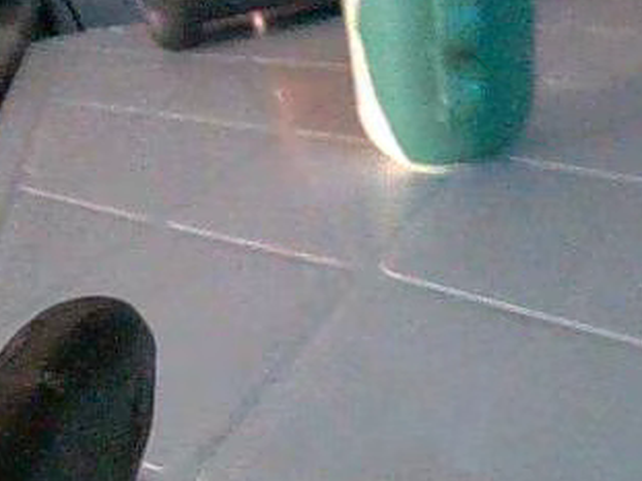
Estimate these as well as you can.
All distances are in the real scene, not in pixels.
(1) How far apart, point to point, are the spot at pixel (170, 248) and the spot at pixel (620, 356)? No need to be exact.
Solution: Around 18 cm.
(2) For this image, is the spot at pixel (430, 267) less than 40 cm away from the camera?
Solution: Yes.
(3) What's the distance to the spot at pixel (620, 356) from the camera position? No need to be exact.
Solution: Around 24 cm.
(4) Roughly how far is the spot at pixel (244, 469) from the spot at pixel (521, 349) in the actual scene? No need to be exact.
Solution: Around 9 cm.
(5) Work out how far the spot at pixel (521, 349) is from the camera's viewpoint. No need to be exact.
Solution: Around 25 cm.
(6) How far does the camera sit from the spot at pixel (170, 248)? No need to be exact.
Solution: Around 34 cm.
